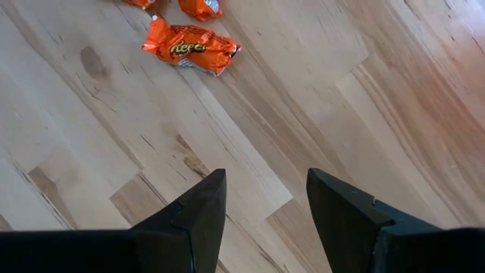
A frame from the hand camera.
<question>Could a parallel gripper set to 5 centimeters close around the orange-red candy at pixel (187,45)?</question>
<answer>Yes.</answer>
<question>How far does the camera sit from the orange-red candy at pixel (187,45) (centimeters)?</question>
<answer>19.2 centimeters.</answer>
